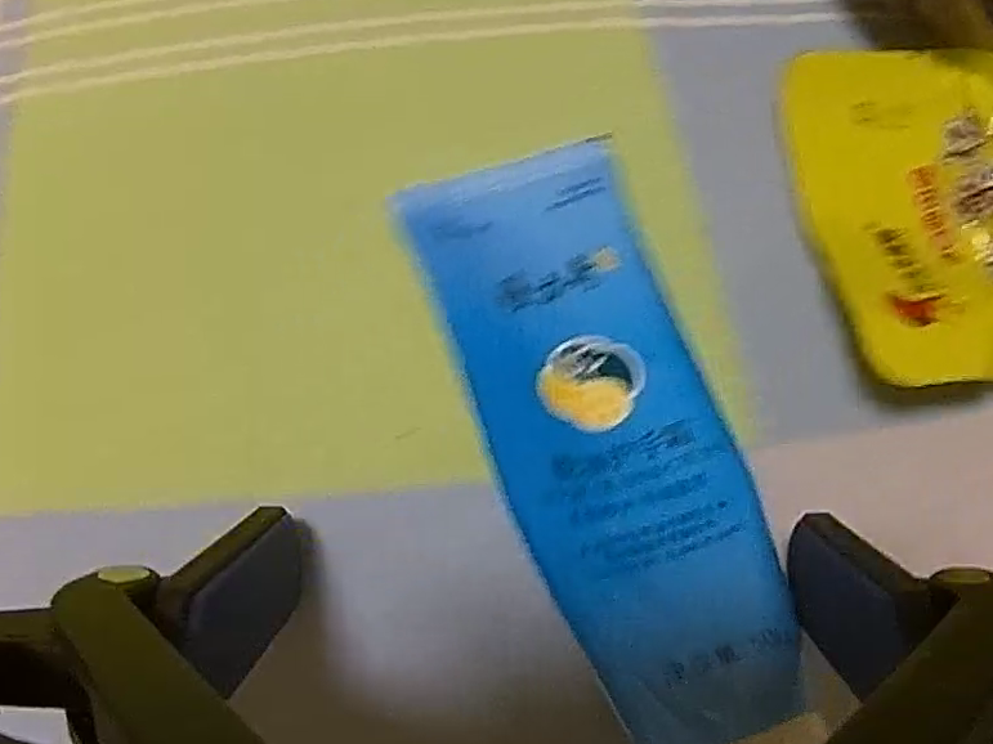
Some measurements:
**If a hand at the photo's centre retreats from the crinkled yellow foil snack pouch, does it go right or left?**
left

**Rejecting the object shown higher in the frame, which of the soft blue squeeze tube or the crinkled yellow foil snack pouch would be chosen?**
the soft blue squeeze tube

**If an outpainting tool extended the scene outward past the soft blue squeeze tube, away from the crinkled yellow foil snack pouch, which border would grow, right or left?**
left

